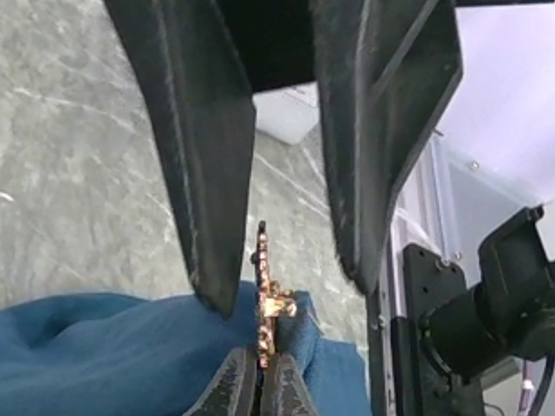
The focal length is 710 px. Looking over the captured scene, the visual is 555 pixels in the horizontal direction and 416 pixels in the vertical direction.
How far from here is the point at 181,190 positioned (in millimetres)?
141

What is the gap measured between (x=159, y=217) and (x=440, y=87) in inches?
13.32

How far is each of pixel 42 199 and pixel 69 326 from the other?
0.331 ft

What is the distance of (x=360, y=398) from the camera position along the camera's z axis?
1.598 feet

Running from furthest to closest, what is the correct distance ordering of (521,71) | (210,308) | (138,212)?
1. (521,71)
2. (138,212)
3. (210,308)

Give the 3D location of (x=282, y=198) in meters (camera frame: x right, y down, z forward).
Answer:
(0.005, -0.007, 0.578)

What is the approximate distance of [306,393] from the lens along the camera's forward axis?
0.115 meters

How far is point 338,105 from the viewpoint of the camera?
0.429 feet

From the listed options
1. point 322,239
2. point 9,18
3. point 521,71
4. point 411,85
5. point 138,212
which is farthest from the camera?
point 521,71

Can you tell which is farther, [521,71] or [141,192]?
[521,71]

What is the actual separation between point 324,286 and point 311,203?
3.21 inches

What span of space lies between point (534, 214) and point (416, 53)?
0.354 metres

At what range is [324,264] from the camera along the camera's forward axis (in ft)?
1.837

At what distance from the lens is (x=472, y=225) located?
2.378 ft

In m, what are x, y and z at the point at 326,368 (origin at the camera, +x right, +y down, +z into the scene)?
(0.034, 0.112, 0.487)

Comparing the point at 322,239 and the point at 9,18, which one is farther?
the point at 322,239

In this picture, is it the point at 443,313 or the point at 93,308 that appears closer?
the point at 93,308

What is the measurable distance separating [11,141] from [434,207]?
409mm

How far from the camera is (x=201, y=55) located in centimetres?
15.5

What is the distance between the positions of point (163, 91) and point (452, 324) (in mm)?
443

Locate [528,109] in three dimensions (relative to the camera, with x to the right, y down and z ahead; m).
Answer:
(0.269, -0.104, 0.764)

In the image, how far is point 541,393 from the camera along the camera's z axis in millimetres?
485

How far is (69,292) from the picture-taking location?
414 mm
